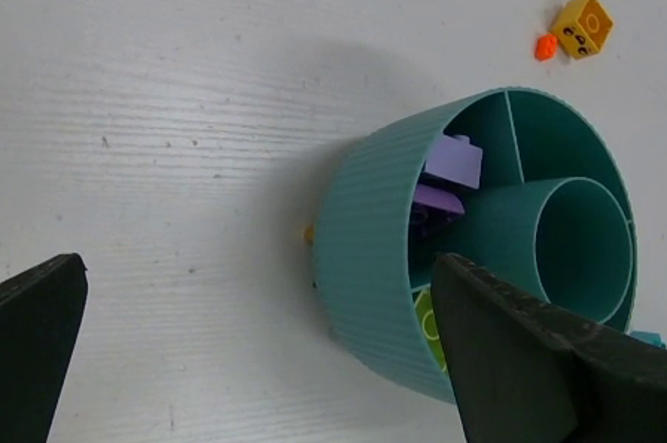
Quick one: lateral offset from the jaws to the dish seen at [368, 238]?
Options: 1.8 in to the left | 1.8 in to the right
1.8 in to the right
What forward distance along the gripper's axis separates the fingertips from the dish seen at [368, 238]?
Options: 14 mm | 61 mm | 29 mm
61 mm
